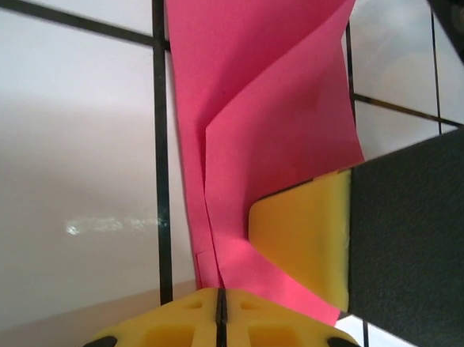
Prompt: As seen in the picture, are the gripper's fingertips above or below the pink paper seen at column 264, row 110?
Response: below

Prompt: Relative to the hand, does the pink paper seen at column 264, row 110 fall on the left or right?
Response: right

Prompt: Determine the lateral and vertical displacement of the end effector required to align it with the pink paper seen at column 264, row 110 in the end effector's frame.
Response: 15 mm to the right and 47 mm up

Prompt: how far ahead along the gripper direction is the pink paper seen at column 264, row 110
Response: 47 mm

